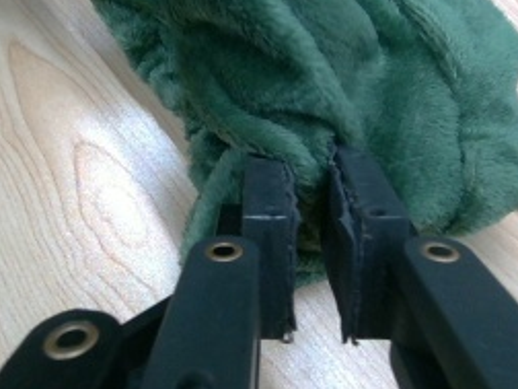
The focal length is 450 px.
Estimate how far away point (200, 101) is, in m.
0.114
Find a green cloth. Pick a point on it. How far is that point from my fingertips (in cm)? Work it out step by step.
Where the fingertips would meet: pixel (303, 178), depth ≈ 11.2 cm
Green cloth: pixel (313, 33), depth ≈ 9.9 cm
Forward = object depth - fingertip depth = 9.9 - 11.2 = -1.3 cm
Right of the fingertips ≈ 0.1 cm
Down from the fingertips ≈ -3.3 cm
Straight-line distance = √(forward² + right² + down²) = √((-1.3)² + 0.1² + (-3.3)²) = 3.5 cm
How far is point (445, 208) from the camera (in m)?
0.111
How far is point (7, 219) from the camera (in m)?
0.141
